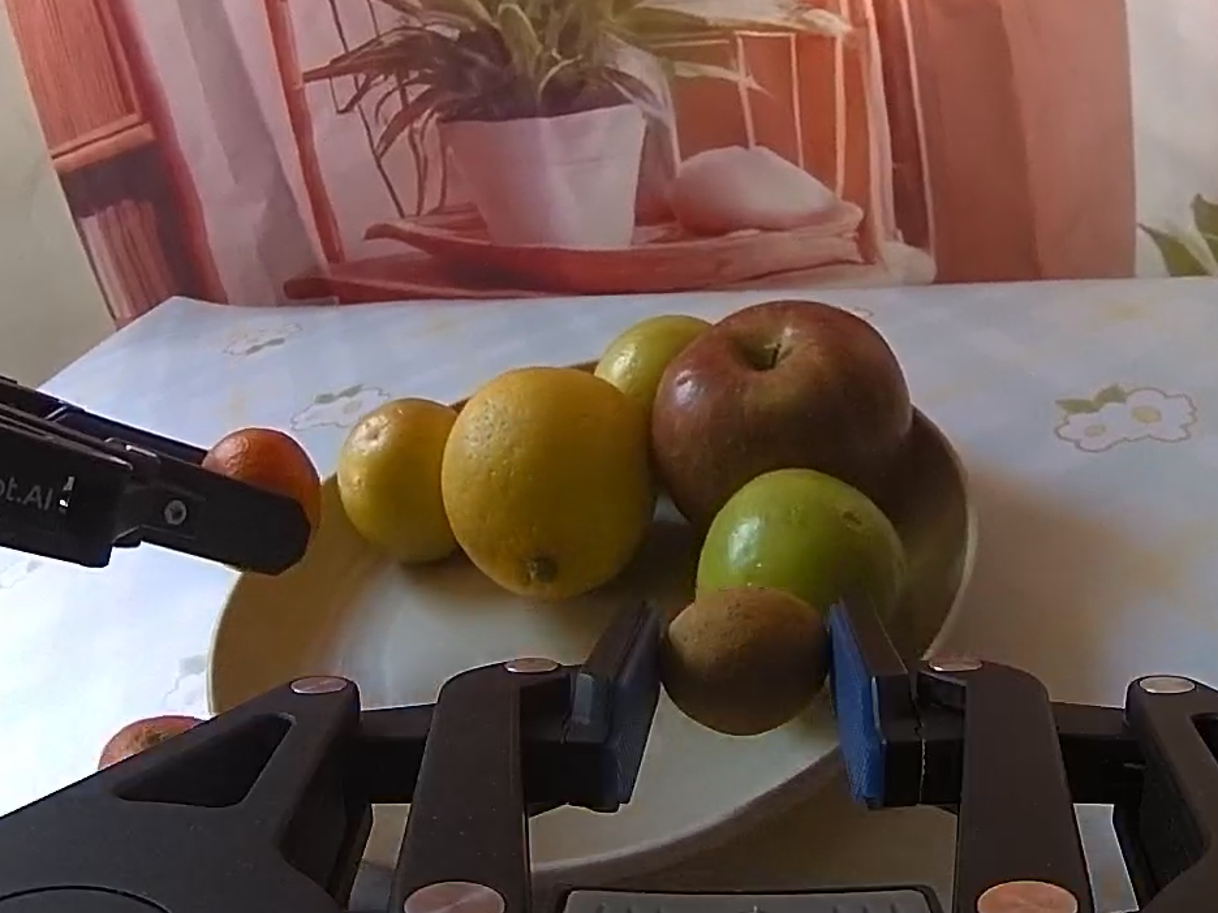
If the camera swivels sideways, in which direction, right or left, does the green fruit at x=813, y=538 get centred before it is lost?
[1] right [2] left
1
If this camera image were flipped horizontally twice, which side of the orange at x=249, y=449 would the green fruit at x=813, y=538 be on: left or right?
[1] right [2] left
1
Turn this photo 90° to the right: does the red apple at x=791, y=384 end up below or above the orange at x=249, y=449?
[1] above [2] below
2
